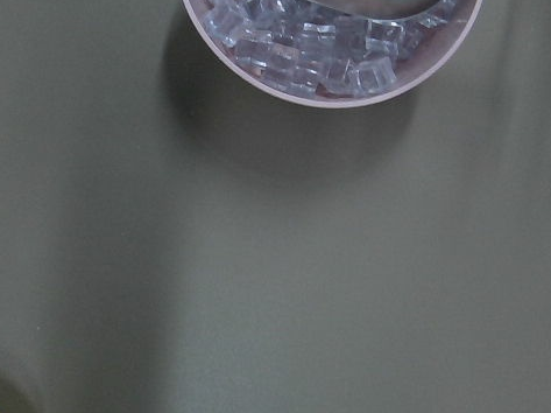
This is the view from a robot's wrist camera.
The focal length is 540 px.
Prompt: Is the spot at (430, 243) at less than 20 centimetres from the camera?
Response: No

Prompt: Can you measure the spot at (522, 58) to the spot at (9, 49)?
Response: 40.6 centimetres

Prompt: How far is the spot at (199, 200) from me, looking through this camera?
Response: 42.0 centimetres

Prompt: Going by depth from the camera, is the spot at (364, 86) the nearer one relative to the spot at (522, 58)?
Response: Yes

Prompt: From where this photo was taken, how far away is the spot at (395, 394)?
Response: 43.4 centimetres

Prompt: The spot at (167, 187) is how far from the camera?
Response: 41.8 centimetres

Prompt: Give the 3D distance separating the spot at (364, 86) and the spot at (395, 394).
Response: 24.4 centimetres

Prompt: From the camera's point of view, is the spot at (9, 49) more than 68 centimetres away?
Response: No

